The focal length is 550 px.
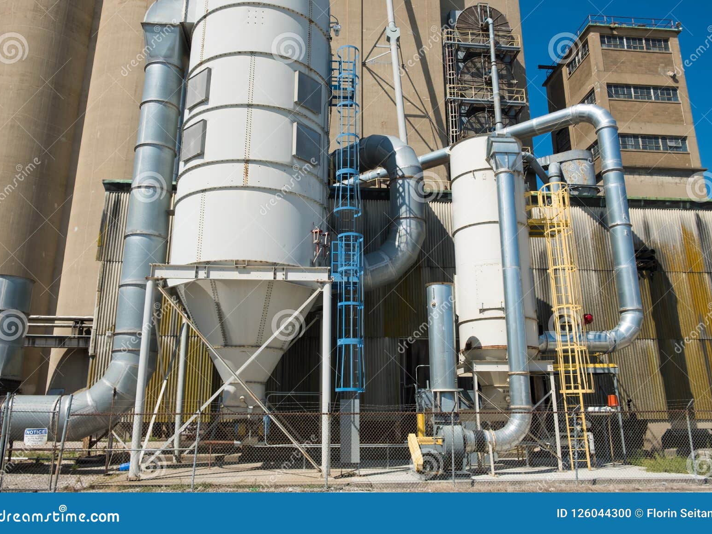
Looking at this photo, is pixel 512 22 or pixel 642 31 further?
pixel 642 31

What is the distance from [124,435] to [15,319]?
4763 mm

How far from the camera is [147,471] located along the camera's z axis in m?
12.5

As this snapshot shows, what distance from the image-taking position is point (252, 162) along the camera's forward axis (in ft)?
43.7

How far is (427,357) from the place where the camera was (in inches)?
766

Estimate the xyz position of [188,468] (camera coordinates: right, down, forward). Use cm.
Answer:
(-400, 480, 1306)

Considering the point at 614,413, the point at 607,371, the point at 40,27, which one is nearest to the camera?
the point at 614,413

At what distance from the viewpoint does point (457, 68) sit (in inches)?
1262

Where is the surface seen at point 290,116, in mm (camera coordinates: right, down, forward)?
(-1663, -3846, 14013)

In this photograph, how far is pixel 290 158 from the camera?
13731mm

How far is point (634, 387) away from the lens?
62.1 ft

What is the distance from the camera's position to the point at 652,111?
37035mm

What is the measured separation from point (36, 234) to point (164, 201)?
606 inches

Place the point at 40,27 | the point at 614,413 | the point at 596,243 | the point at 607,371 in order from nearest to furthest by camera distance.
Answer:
the point at 614,413 < the point at 607,371 < the point at 596,243 < the point at 40,27

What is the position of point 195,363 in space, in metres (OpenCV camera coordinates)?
(-5.19, 3.14, 17.78)

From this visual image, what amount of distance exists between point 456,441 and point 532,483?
1715 mm

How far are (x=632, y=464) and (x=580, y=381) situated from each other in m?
2.53

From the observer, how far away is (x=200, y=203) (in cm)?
1338

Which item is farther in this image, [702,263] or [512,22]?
[512,22]

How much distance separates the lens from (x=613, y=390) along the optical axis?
18.7m

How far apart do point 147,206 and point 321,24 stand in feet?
23.6

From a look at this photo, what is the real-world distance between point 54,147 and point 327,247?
21.6m
